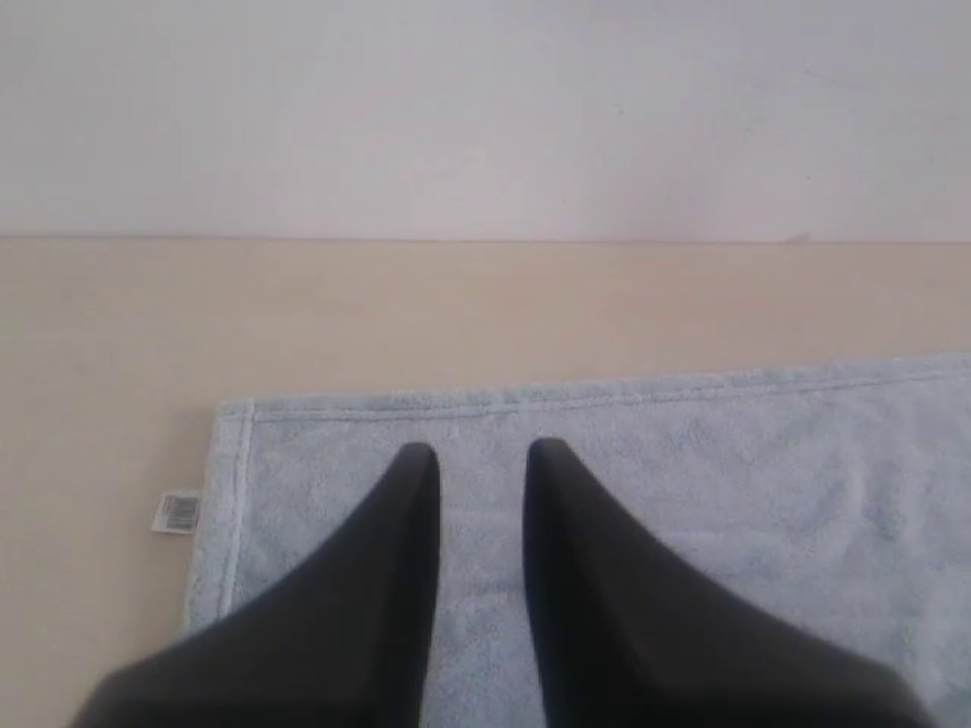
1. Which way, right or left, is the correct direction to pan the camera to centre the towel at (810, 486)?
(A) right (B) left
A
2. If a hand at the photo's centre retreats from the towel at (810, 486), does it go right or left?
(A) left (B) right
A
